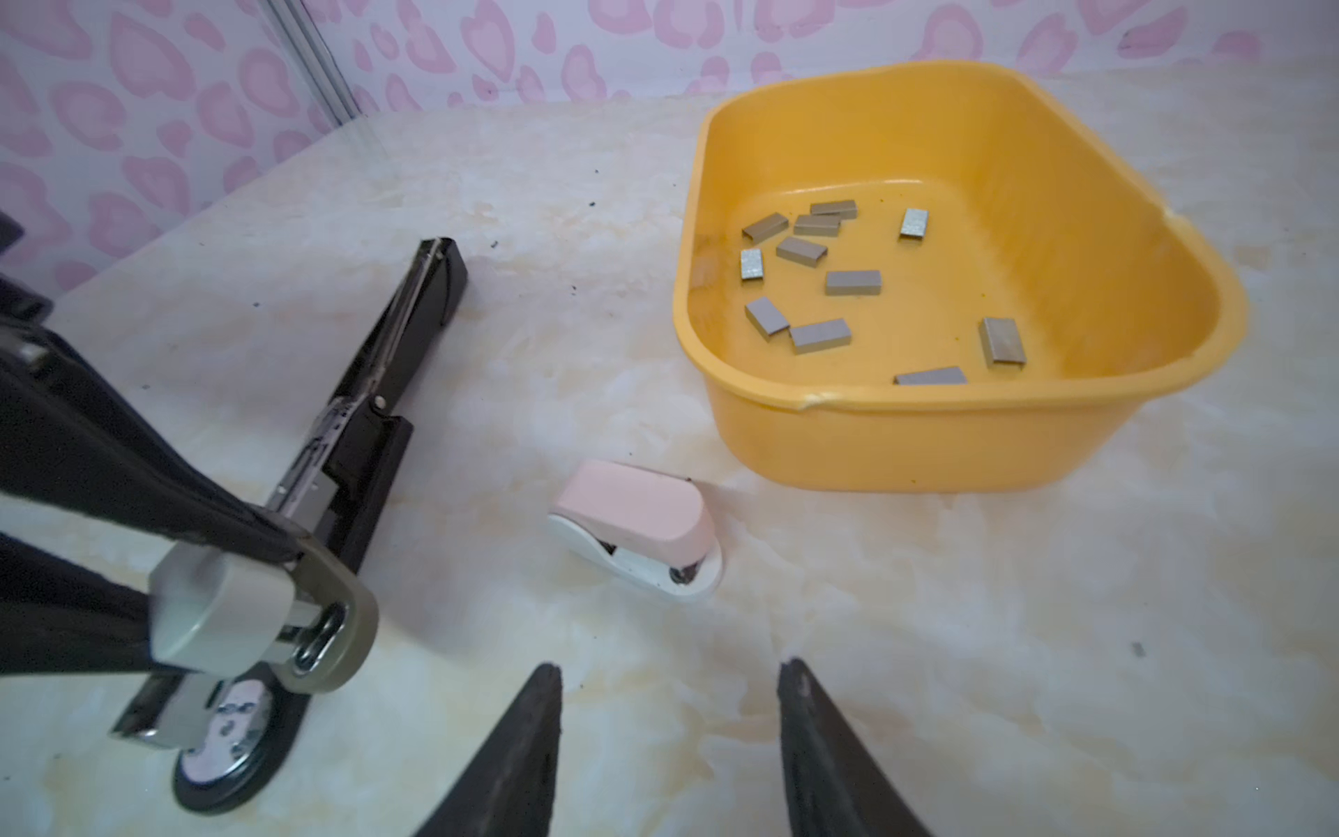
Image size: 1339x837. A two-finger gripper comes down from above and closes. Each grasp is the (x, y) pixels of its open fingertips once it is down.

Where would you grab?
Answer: [[557, 604], [630, 454]]

